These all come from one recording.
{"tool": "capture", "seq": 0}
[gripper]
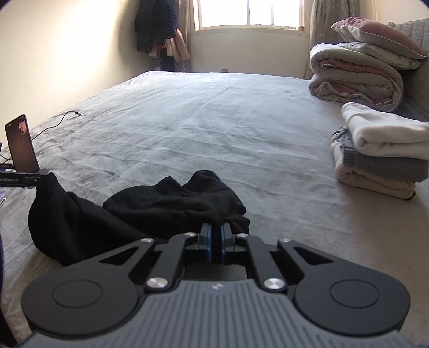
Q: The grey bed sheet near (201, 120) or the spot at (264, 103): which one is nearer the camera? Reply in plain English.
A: The nearer one is the grey bed sheet near (201, 120).
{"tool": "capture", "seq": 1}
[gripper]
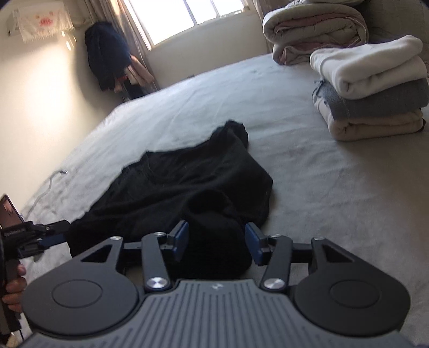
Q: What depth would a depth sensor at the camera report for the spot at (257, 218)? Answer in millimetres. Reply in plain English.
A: Roughly 211mm from the viewpoint.
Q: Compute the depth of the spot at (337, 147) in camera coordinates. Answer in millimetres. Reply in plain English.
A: Looks like 265mm.
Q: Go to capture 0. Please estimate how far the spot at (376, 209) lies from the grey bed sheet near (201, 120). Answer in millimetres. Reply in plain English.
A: My estimate is 513mm.
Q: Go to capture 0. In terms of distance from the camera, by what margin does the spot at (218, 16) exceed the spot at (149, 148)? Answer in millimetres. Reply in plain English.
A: About 1552mm further away.
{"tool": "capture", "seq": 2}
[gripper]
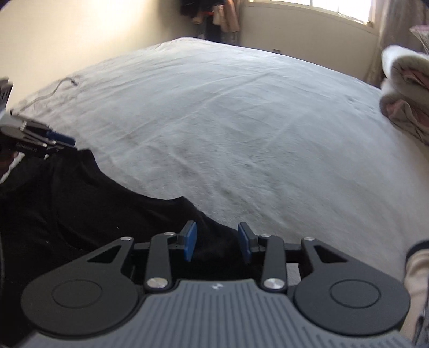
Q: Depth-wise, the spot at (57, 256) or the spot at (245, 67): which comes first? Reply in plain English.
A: The spot at (57, 256) is closer.
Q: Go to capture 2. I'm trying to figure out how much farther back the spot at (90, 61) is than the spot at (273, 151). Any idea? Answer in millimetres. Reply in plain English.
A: Around 1030mm deeper.
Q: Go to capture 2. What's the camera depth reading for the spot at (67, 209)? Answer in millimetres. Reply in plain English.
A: I'd estimate 180mm.
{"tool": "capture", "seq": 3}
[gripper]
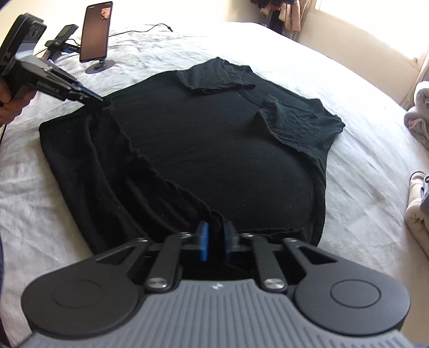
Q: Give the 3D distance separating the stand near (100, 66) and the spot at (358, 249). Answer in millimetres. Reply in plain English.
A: Roughly 631mm in a straight line.
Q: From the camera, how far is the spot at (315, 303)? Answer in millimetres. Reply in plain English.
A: About 45mm.
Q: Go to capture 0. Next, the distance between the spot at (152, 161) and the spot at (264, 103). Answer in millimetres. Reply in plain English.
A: About 509mm, straight-line.
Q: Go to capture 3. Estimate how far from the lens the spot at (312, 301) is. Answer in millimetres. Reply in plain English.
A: It's 46mm away.
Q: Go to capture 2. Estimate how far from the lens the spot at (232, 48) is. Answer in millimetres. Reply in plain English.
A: Close to 1053mm.
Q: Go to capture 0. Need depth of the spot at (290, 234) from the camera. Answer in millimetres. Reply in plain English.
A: About 251mm.
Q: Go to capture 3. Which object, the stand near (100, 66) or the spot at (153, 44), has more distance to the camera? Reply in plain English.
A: That's the spot at (153, 44).
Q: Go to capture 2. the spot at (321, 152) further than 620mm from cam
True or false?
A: False
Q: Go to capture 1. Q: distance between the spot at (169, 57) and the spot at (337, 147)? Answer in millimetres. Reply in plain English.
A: Estimated: 2591mm.
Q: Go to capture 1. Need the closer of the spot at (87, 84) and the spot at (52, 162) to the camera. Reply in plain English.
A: That's the spot at (52, 162).
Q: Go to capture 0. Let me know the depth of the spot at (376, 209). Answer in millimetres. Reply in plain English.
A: The depth is 266mm.
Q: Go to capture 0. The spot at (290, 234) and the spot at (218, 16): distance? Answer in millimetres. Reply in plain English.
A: About 2851mm, straight-line.
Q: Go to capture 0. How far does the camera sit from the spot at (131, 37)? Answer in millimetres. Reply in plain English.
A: About 1944mm.
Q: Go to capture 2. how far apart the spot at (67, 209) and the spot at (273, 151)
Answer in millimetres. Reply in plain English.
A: They're about 290mm apart.
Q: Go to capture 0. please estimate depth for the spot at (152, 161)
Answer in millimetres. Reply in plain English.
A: The depth is 416mm.
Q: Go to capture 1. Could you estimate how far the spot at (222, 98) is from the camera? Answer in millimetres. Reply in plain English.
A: Close to 655mm.
